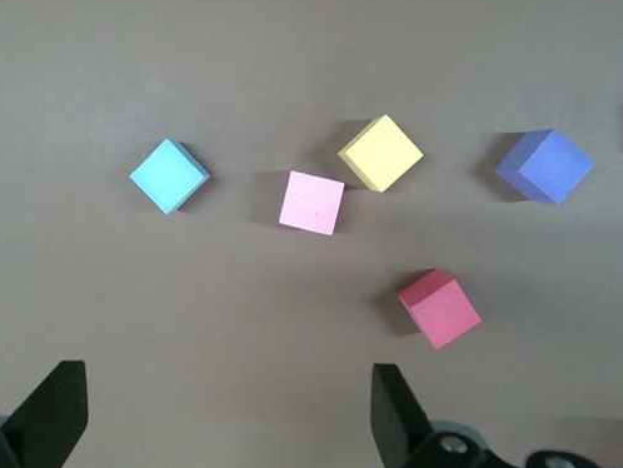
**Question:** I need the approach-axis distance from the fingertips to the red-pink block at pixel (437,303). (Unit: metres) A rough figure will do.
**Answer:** 0.37 m

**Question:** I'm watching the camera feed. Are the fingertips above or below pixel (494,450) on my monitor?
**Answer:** Above

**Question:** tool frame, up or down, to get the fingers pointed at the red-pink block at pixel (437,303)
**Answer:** Down

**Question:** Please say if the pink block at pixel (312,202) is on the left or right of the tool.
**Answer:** Right

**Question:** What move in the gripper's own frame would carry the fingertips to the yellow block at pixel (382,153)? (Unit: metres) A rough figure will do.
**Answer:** Right 0.14 m, up 0.09 m, forward 0.37 m

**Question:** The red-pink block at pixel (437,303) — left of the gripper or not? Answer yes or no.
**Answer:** No

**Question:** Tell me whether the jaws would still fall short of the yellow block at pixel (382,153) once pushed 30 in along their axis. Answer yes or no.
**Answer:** No

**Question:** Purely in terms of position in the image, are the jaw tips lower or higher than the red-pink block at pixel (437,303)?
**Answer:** Lower

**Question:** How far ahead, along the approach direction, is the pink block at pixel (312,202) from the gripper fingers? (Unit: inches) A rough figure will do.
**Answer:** 15 in

